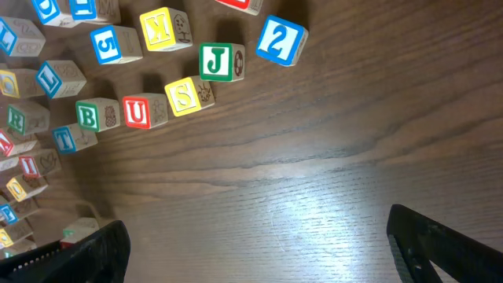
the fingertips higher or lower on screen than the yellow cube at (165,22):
Lower.
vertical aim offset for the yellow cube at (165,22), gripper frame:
Up by 0.073 meters.
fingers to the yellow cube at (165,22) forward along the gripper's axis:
0.161 meters.
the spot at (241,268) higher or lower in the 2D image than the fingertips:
Lower.
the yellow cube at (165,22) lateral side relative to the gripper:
Left.
